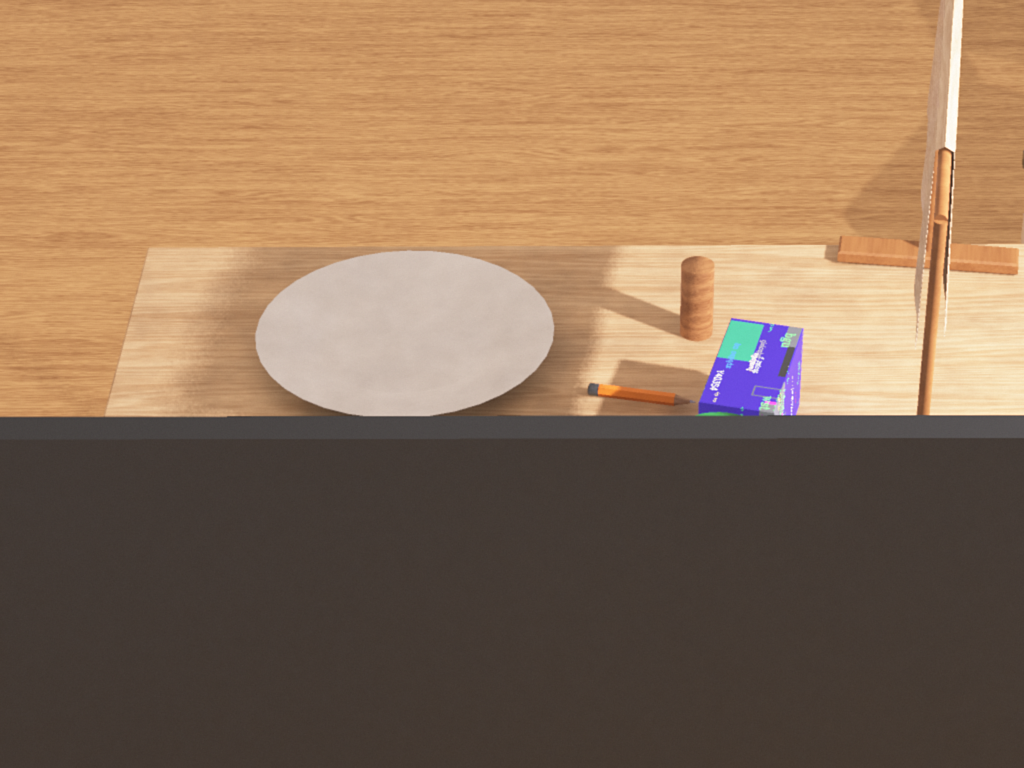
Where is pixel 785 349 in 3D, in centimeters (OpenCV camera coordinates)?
(22.0, -2.8, 204.2)

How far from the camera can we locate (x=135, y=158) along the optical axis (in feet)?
14.23

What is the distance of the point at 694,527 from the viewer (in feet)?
4.36

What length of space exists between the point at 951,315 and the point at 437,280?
45.3 centimetres

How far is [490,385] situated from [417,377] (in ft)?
0.22

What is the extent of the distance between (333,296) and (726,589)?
37.32 inches

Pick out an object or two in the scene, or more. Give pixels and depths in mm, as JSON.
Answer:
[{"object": "cylinder", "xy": [697, 298], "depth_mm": 2169}]

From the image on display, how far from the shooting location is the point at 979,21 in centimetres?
468.9

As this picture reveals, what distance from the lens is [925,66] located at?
14.929 feet

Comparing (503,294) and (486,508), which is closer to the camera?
(486,508)

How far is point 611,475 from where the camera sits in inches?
51.65

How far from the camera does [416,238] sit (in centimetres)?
410.8

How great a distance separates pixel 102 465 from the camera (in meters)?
1.32

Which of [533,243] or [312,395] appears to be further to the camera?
[533,243]

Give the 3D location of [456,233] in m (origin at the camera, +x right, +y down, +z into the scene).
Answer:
(-0.090, -0.244, 4.118)

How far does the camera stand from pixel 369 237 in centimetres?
411.3

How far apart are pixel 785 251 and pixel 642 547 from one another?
101.0 cm

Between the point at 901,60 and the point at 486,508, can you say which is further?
the point at 901,60
